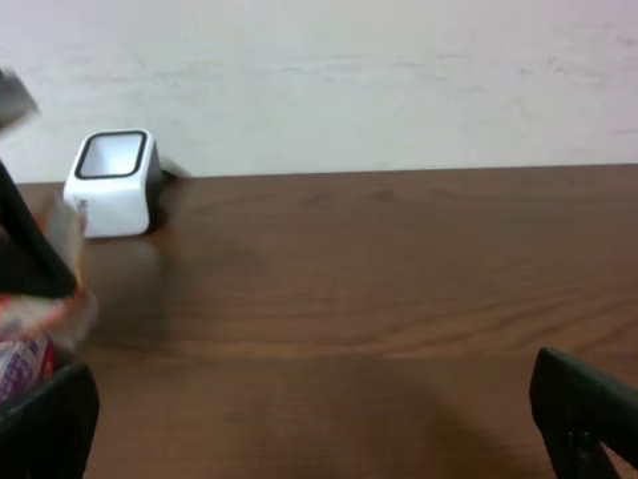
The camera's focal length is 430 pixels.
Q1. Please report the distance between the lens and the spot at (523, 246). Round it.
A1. 44 centimeters.

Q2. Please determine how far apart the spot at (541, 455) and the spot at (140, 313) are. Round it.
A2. 31 centimeters.

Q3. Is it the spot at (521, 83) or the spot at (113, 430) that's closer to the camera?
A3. The spot at (113, 430).

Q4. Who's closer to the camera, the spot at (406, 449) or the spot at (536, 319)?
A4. The spot at (406, 449).

